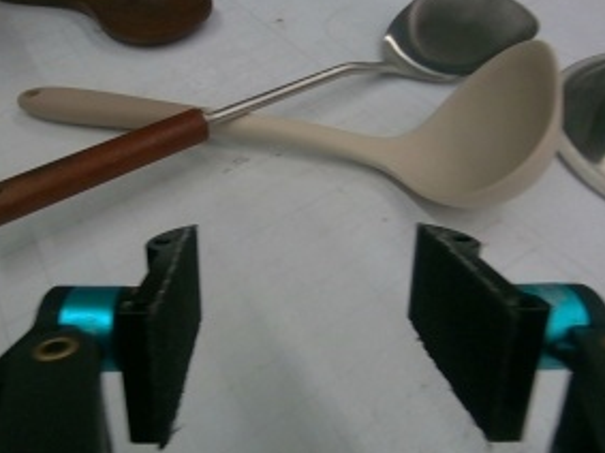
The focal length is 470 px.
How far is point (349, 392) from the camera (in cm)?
17.3
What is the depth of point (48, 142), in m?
0.276
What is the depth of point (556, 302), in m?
0.077
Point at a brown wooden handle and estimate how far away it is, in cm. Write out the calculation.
Location: (18, 195)
Opposite edges: (68, 156), (82, 192)
Apparent size = √((82 − 68)² + (192 − 156)²) = 39 px
Real size ≈ 1.7 cm
Distance from the camera = focal length × real size ÷ apparent size = 470 × 1.7 ÷ 39 = 20.5 cm
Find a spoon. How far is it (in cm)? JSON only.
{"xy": [473, 154], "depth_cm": 20.8}
